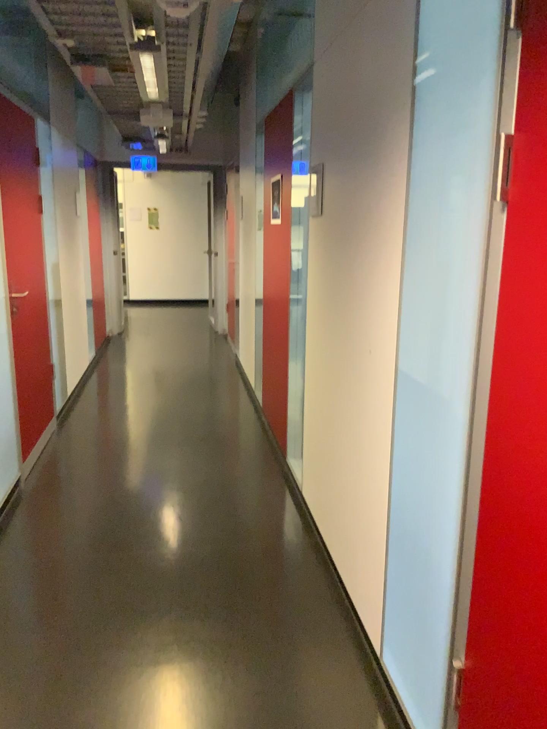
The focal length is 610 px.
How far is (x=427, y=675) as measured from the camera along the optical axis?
1.57 meters

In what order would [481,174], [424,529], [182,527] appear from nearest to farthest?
1. [481,174]
2. [424,529]
3. [182,527]

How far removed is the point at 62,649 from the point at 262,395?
89.4 inches

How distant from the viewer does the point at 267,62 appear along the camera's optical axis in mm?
3664

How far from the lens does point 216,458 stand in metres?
3.78

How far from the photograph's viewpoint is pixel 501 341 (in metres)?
1.18

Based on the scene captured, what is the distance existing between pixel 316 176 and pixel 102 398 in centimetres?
293

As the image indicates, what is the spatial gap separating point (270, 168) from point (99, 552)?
7.73 ft

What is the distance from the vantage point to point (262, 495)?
10.7 feet

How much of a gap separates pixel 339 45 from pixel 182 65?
161 cm

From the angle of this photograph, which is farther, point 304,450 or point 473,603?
point 304,450

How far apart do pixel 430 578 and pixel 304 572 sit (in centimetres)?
108

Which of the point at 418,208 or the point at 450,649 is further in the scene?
the point at 418,208

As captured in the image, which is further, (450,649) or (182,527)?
(182,527)

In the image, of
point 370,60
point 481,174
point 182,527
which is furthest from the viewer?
point 182,527

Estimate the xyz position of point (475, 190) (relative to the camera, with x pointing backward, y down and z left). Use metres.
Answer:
(-1.27, -0.35, -0.42)

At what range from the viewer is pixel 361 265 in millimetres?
2059

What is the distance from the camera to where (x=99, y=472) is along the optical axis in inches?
138

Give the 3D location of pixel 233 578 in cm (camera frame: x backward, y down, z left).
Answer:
(-250, 91, 16)

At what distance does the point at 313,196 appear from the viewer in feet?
8.96

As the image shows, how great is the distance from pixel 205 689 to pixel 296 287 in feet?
7.31

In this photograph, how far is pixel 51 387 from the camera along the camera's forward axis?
3.99 metres

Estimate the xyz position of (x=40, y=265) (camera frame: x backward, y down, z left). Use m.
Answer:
(-3.52, -0.53, 1.34)
